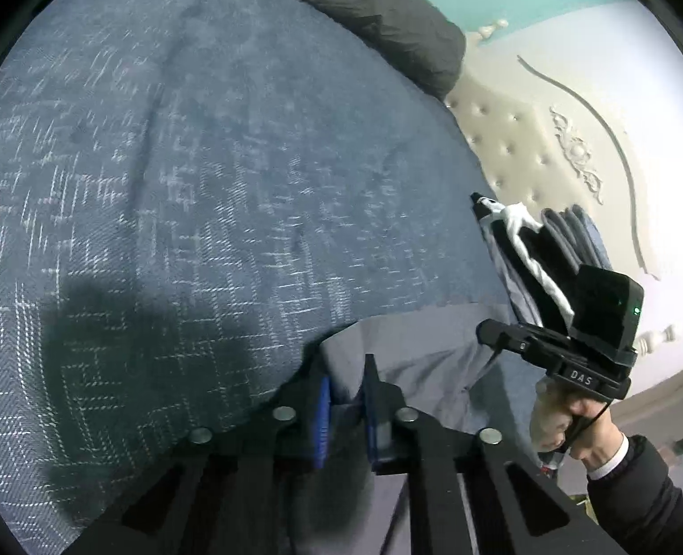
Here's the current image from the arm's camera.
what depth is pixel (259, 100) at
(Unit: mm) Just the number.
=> 165
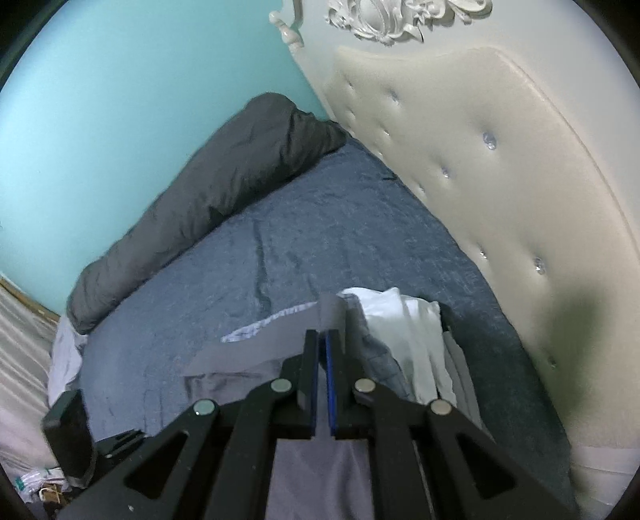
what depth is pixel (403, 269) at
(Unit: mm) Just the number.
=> 410
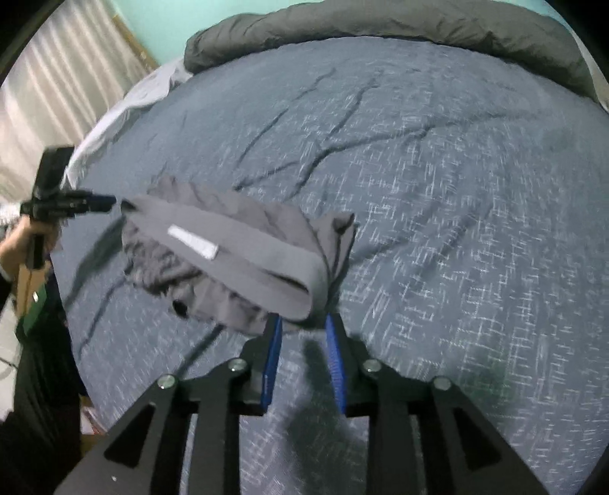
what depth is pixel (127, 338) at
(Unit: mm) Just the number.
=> 185
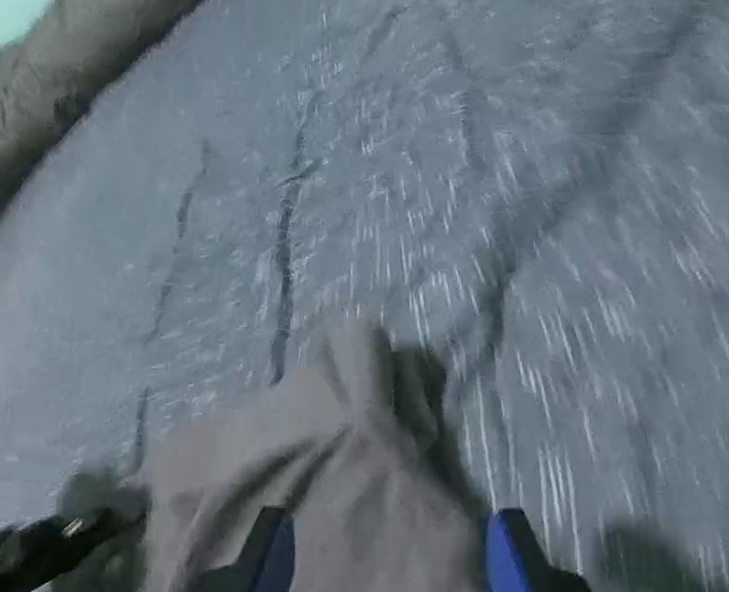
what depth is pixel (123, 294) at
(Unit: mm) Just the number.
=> 426
